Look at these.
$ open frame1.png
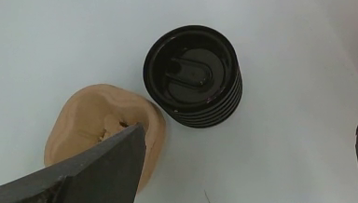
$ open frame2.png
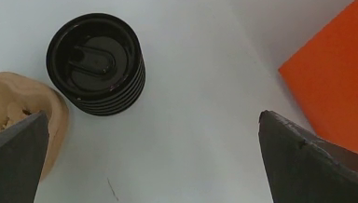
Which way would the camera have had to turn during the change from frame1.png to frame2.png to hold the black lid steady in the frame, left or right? Left.
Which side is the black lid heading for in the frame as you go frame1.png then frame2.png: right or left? Left.
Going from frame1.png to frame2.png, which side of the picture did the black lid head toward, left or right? Left.
